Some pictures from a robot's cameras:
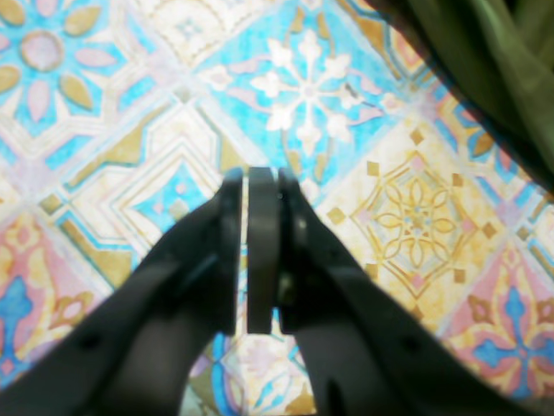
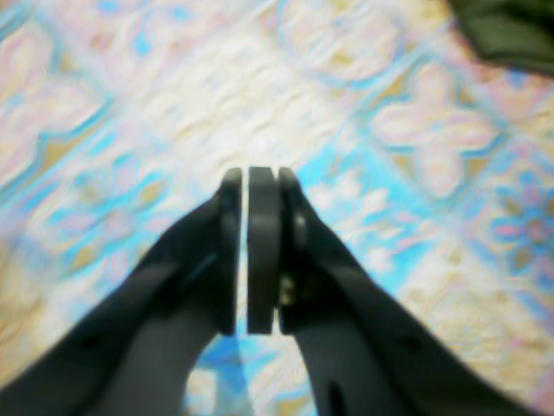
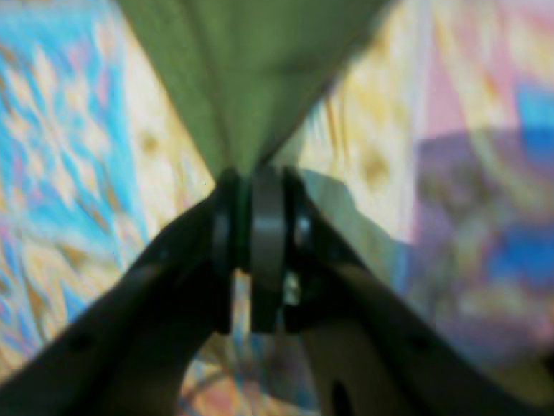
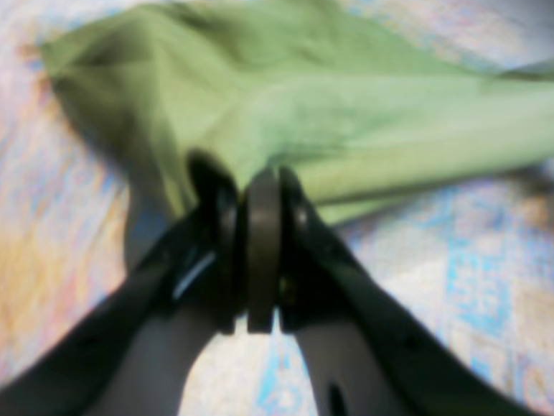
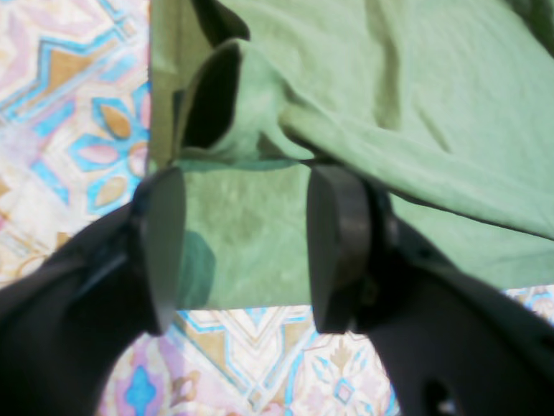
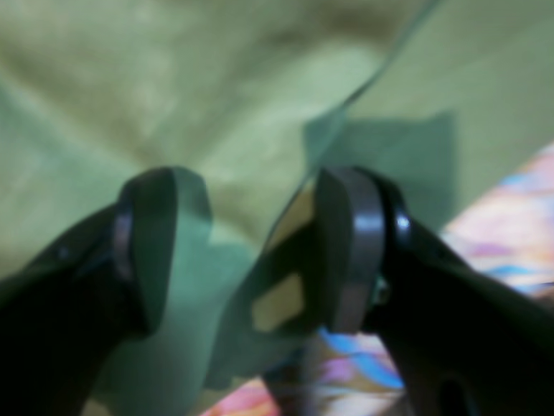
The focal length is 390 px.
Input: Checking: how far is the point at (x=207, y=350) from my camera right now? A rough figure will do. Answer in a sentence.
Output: The camera sees the point at (x=207, y=350) at a depth of 15 centimetres.
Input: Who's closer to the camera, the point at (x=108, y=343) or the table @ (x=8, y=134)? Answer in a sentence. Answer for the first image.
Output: Of the point at (x=108, y=343) and the table @ (x=8, y=134), the shallower in depth is the point at (x=108, y=343).
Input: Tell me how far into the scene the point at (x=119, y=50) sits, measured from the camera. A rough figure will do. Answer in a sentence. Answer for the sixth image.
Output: Along the camera's viewing axis, the point at (x=119, y=50) is 12 centimetres out.
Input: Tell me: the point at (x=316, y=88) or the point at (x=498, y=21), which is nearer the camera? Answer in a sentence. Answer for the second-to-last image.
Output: The point at (x=316, y=88) and the point at (x=498, y=21) differ in depth, and the closer of them is the point at (x=316, y=88).
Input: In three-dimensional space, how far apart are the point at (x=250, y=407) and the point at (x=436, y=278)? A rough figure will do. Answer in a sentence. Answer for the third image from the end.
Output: The actual distance between the point at (x=250, y=407) and the point at (x=436, y=278) is close to 25 centimetres.
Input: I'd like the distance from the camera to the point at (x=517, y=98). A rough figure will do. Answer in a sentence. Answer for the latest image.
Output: The camera depth at the point at (x=517, y=98) is 12 centimetres.
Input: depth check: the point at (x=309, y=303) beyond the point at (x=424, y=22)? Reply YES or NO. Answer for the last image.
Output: YES.
